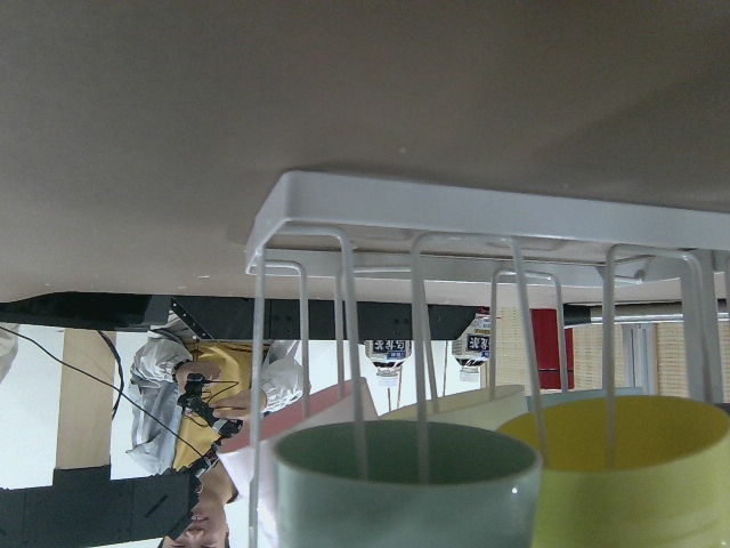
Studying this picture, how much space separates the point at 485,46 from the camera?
0.281 ft

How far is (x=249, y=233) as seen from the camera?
23.7cm

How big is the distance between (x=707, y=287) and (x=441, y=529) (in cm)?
21.8

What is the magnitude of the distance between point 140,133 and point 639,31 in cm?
10.2

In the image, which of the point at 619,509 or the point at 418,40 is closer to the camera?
the point at 418,40

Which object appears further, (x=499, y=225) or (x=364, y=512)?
(x=499, y=225)

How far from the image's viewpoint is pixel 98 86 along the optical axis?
0.325 feet

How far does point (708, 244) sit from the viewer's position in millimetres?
190

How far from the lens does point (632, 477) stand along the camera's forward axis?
0.143 metres

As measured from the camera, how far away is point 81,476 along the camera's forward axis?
1.020m

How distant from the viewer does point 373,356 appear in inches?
28.21

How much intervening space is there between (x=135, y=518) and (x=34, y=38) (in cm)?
117.3

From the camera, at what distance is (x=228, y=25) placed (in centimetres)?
8.0

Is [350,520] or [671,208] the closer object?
[350,520]

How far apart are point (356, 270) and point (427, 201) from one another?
0.418 feet

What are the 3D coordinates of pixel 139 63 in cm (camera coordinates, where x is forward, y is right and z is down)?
(9.1, -3.9, -3.7)

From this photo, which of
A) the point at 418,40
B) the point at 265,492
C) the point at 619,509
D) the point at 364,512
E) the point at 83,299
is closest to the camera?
the point at 418,40

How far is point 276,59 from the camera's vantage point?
90 millimetres

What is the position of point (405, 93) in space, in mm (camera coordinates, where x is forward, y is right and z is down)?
(102, 8, -35)

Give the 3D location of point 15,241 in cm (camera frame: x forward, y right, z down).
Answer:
(25.5, -16.9, -1.7)

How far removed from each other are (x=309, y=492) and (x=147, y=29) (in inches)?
4.04

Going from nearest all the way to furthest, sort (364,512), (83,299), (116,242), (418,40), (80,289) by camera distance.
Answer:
1. (418,40)
2. (364,512)
3. (116,242)
4. (80,289)
5. (83,299)

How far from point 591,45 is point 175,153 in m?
0.099
